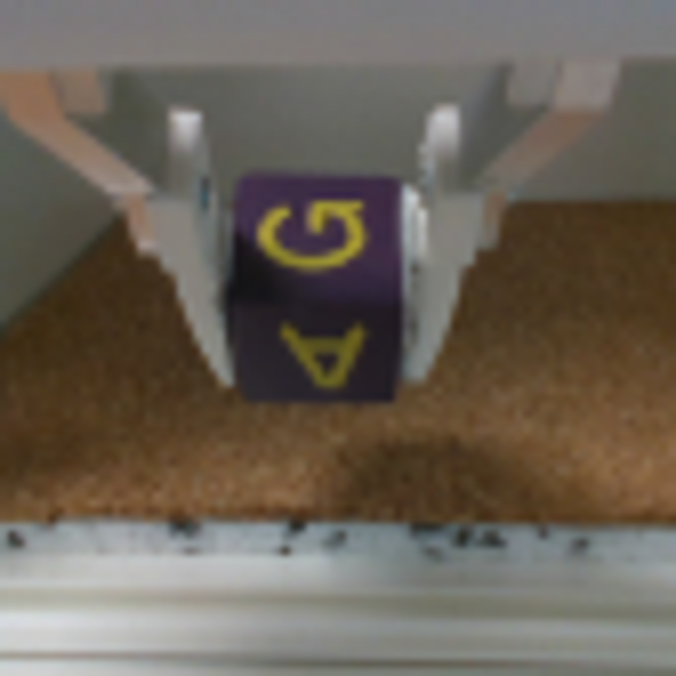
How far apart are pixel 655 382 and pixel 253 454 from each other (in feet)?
0.42

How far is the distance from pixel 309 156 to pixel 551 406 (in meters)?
0.25

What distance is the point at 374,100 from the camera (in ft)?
1.44

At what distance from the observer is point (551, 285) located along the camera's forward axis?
342 millimetres

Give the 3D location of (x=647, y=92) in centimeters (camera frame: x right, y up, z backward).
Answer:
(15.2, 12.5, -43.1)

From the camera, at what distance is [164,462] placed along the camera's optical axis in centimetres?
22.5

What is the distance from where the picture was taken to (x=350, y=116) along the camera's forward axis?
1.453 ft

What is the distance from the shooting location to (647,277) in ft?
1.15

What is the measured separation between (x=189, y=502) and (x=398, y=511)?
0.05 meters

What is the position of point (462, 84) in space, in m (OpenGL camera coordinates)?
(0.059, 0.130, -0.434)

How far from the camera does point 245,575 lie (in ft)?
0.69

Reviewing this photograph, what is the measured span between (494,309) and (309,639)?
0.16 metres

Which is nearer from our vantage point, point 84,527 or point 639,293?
point 84,527

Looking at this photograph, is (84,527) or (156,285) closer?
(84,527)

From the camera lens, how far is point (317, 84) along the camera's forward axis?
1.429 ft

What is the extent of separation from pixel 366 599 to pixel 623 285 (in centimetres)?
19.5

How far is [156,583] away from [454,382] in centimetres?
10.9

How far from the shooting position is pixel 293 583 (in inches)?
8.13

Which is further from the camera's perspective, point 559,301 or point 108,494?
point 559,301

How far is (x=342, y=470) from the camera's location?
0.724ft

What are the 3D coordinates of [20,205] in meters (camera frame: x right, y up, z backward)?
(-0.135, 0.055, -0.352)

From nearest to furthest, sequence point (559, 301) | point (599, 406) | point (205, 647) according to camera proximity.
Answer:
point (205, 647)
point (599, 406)
point (559, 301)

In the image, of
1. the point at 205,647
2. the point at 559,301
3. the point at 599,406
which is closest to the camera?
the point at 205,647
